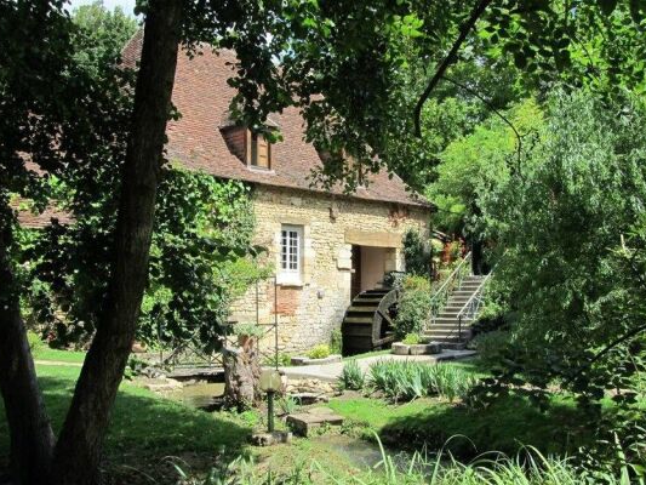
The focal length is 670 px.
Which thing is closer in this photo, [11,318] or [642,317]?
[642,317]

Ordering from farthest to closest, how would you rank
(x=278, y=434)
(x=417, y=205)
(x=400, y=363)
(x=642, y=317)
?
(x=417, y=205) > (x=400, y=363) > (x=278, y=434) > (x=642, y=317)

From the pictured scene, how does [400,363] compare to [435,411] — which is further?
[400,363]

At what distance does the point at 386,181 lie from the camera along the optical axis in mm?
20102

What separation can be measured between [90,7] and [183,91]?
20.8 m

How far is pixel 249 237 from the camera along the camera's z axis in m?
15.2

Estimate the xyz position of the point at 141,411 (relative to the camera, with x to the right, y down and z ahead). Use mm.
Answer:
(-2182, 2029, 8030)

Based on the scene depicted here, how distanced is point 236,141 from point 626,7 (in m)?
12.4

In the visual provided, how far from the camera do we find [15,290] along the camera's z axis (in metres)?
4.07

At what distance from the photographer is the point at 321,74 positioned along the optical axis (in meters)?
5.43

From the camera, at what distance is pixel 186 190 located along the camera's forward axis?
192 inches

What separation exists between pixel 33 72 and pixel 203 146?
11230 mm

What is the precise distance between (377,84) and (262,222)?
10.8 m

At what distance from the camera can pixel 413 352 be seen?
14712mm

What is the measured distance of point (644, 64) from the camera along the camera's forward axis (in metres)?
4.29

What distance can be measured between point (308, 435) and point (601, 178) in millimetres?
4547

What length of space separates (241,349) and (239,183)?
3567 millimetres

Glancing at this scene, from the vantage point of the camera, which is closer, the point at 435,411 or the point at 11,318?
the point at 11,318

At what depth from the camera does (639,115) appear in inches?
298

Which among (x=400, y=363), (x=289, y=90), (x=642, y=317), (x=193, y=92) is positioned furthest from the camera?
(x=193, y=92)

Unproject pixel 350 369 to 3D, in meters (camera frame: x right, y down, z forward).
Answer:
(0.46, 2.08, 11.07)

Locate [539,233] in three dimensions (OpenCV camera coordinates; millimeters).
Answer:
(2456, -103, 7665)

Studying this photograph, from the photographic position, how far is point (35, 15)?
3976 millimetres
